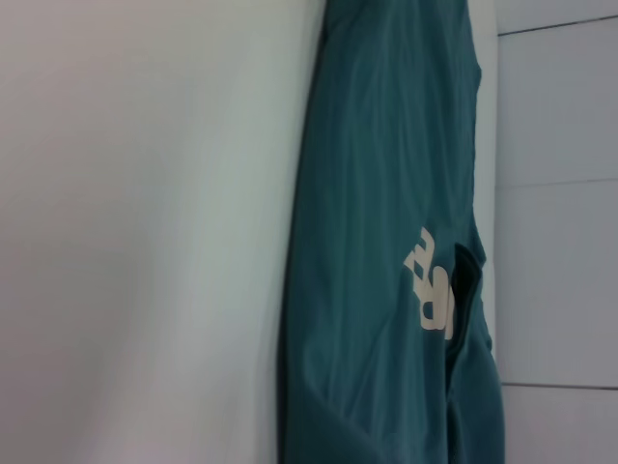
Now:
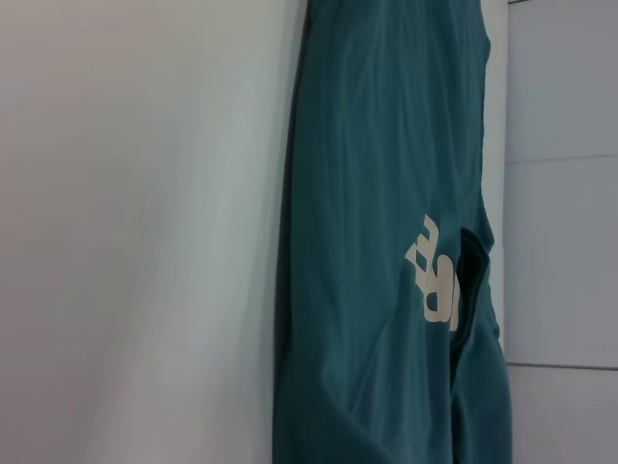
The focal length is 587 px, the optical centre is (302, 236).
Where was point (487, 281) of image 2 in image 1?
[479, 295]
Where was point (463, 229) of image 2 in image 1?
[456, 244]
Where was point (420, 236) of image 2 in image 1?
[417, 246]
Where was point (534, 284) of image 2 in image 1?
[525, 305]
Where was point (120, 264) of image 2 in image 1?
[167, 239]
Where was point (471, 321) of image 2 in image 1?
[465, 330]
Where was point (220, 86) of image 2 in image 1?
[247, 93]
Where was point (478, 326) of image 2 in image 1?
[472, 336]
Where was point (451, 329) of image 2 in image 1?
[446, 337]
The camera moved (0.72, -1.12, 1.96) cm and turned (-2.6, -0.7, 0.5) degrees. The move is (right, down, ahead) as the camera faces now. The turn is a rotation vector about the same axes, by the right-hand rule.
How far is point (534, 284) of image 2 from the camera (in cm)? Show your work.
Match in image 1: (525, 305)
Lens distortion: small
With the camera's turn undone = (525, 305) rotated by (2.6, 0.7, -0.5) degrees = (533, 276)
Shift in y = 276 - 284 = -8 px, too small to triangulate
Depth by eye ≈ 99.9 cm
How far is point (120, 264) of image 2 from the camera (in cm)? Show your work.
Match in image 1: (167, 239)
Lens distortion: small
With the camera's turn undone = (167, 239) rotated by (2.6, 0.7, -0.5) degrees = (174, 214)
Shift in x = 174 - 120 = 54 px
Pixels from centre = 174 - 302 = -128 px
Depth = (focal length · move right - pixels from centre · move ahead) / shift = (587 · 0.72 - (-128) · 1.96) / 54 = (422.64 - (-250.88)) / 54 = 673.52 / 54 = 12.5 cm
